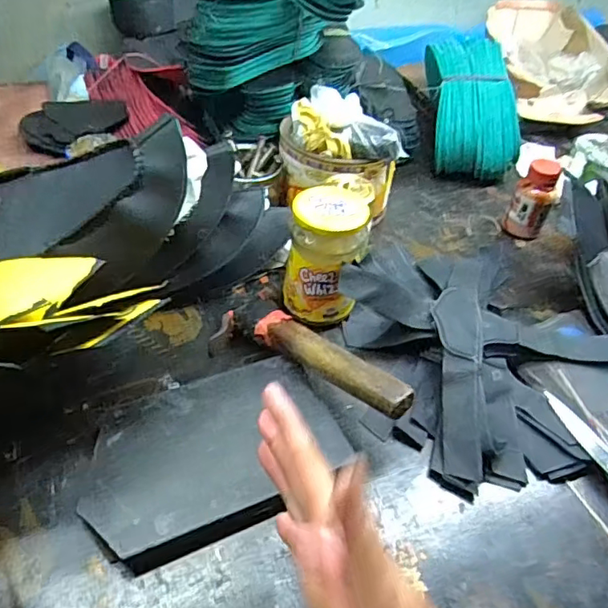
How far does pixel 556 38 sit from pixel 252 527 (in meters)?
1.121

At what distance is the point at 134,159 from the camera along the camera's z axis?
502mm

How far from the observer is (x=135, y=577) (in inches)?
16.05

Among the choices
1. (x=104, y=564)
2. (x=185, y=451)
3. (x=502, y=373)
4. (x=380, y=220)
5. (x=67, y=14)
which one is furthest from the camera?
(x=67, y=14)

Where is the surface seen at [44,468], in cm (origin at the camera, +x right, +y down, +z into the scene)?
(-21.6, 13.7, 46.3)

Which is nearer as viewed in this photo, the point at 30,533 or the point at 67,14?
the point at 30,533

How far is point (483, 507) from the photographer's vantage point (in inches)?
18.29

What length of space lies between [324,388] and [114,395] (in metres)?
0.197

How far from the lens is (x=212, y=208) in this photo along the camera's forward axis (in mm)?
559

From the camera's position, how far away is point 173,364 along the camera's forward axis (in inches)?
21.55

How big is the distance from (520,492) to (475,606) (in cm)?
10.7

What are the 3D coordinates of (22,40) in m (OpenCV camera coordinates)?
(-0.630, -0.588, 1.245)

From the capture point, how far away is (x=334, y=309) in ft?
1.927

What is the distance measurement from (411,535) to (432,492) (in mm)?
45

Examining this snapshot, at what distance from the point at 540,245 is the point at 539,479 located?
1.178 ft

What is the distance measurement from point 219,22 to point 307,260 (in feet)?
1.013

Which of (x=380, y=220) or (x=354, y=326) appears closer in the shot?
(x=354, y=326)

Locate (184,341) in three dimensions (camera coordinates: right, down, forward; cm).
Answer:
(-12.2, 3.8, 56.6)

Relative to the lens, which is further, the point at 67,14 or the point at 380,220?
the point at 67,14

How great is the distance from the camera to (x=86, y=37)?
4.000ft

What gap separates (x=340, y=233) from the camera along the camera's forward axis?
52.2 centimetres

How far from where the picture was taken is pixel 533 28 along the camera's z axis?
113.4cm

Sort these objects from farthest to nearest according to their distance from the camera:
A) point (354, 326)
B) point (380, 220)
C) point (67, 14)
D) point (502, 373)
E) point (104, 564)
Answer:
1. point (67, 14)
2. point (380, 220)
3. point (354, 326)
4. point (502, 373)
5. point (104, 564)
